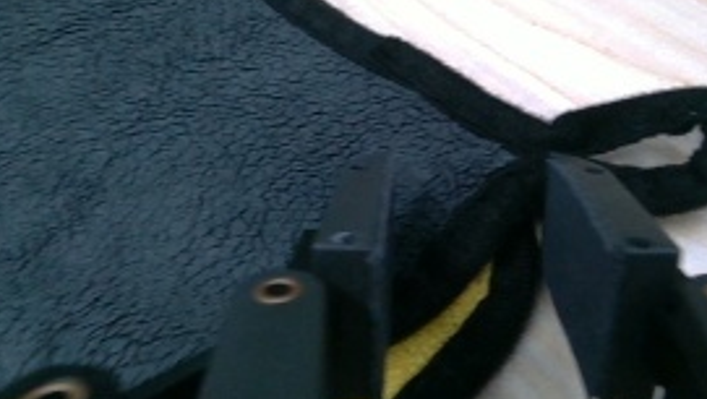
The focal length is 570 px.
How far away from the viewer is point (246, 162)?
0.369 feet

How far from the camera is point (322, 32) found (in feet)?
0.450

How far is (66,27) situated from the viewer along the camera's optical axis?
14.9 centimetres

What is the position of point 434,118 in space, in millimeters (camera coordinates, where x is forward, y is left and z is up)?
(113, -16, 16)

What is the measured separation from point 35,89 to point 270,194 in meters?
0.068

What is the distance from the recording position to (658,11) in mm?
135

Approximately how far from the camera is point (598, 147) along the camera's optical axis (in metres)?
0.103

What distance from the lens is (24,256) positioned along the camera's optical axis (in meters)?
0.107

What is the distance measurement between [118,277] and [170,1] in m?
0.083

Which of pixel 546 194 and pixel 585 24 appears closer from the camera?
pixel 546 194

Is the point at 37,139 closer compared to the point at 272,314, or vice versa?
the point at 272,314

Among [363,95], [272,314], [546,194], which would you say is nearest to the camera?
[272,314]

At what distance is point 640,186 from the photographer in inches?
3.68

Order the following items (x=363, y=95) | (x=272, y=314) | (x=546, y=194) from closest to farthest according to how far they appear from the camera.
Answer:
(x=272, y=314)
(x=546, y=194)
(x=363, y=95)

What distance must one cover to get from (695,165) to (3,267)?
12.3 cm

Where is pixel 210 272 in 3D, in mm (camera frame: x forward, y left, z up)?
(101, 24, -12)

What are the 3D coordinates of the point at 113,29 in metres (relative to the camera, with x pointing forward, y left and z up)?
(0.147, 0.060, 0.043)

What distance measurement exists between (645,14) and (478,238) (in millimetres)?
86

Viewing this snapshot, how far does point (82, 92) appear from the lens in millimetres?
133

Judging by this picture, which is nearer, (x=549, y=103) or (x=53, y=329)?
(x=53, y=329)

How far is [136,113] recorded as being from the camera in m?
0.126

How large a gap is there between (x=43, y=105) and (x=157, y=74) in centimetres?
2.5

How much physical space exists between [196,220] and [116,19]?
7.4 centimetres
